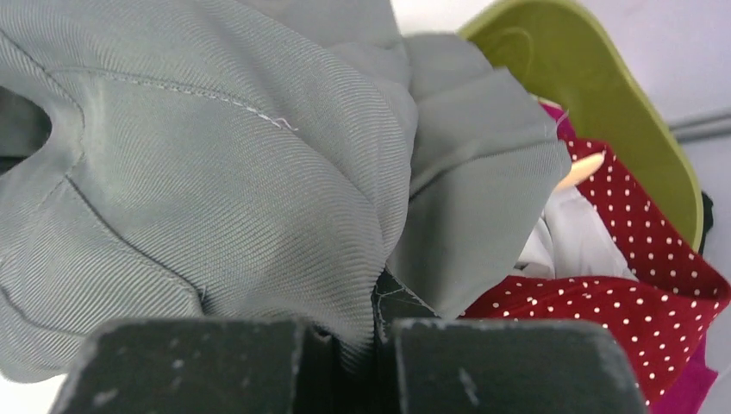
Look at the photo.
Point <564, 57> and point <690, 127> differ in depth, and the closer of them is point <564, 57>.
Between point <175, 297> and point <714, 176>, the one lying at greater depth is point <714, 176>.
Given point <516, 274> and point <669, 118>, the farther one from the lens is point <669, 118>.
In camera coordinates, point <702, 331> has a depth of 0.229 m.
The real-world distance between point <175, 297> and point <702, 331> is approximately 0.297 m.
